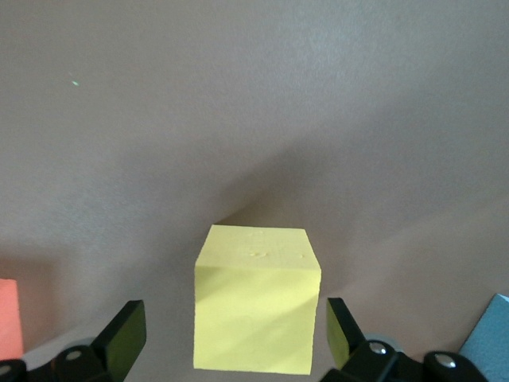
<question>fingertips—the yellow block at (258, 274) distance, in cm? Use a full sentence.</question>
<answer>The gap from the gripper tips to the yellow block at (258, 274) is around 2.7 cm.</answer>
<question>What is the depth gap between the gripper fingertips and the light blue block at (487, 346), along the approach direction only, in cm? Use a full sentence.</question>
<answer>The fingertips would draw level with the light blue block at (487, 346) after a forward move of 3.7 cm.</answer>
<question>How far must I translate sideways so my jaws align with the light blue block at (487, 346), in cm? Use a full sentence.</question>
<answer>Laterally, the light blue block at (487, 346) lies away from the gripper tips by 16.8 cm to the right.</answer>
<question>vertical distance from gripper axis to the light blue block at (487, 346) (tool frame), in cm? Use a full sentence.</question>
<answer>The end-effector-frame vertical offset from the gripper line to the light blue block at (487, 346) comes out to 5.0 cm down.</answer>
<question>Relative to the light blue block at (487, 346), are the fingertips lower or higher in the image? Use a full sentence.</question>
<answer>In the image, the fingertips appear higher than the light blue block at (487, 346).</answer>
